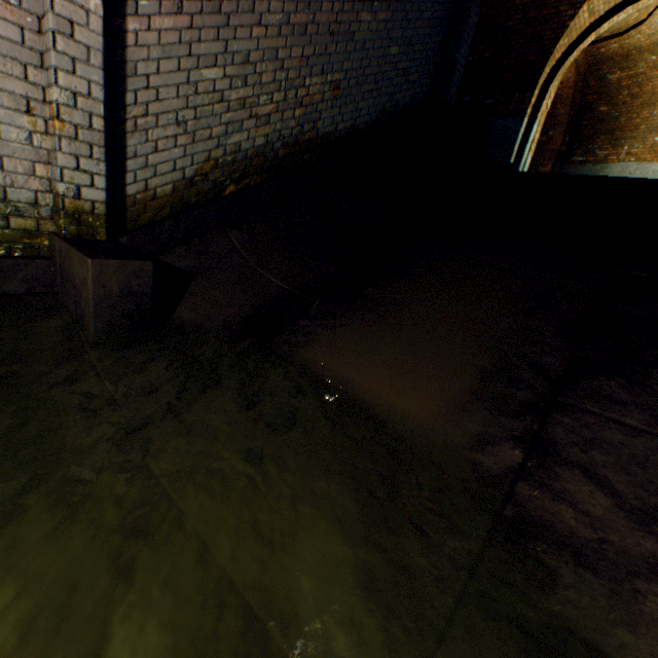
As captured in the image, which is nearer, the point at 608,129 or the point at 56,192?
the point at 56,192

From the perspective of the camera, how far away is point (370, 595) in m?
1.16

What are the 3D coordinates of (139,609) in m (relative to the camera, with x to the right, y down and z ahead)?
(-0.64, 0.95, 1.11)

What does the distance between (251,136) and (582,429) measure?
11.6ft

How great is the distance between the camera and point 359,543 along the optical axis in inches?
51.0

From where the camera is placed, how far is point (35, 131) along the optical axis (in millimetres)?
2166

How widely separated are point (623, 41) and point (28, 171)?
13.6 metres

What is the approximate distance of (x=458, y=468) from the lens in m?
1.48

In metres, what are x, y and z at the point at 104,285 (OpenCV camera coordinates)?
(-1.32, -0.26, 1.93)

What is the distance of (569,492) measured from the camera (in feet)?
4.04

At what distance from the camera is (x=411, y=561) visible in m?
1.22

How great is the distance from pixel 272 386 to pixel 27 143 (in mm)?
2269

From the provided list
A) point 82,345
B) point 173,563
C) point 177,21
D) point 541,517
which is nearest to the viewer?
point 541,517

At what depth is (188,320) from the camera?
245 cm

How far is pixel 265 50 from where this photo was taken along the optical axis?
3.09 m

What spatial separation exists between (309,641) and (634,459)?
4.52ft

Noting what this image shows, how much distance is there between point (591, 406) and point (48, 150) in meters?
3.56

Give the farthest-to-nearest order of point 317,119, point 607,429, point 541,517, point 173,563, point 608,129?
point 608,129 → point 317,119 → point 607,429 → point 173,563 → point 541,517

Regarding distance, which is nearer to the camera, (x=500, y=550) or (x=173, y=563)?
(x=500, y=550)

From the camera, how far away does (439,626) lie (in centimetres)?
108

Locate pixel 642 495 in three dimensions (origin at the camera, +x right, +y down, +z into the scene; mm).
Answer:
(1127, 598, 1185)

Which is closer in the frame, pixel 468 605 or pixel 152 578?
pixel 468 605

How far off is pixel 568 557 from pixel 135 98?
3.65 m
